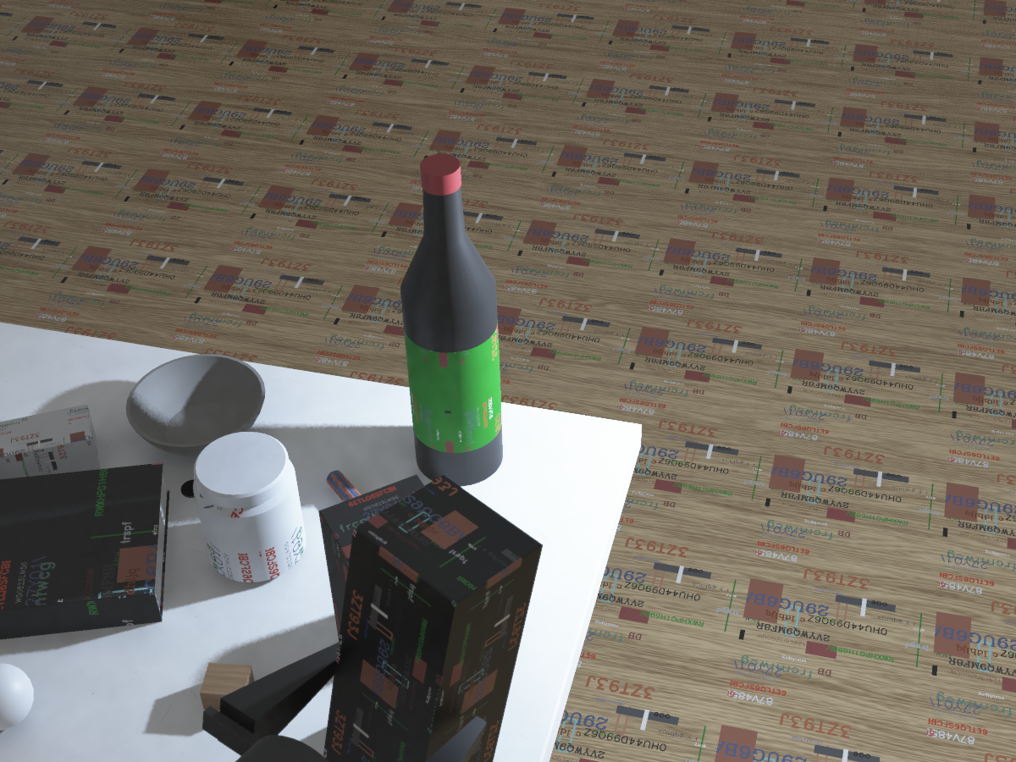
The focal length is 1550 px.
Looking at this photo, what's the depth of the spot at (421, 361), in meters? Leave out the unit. 1.24
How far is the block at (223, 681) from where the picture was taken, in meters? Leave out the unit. 1.15
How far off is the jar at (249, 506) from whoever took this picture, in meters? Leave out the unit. 1.19
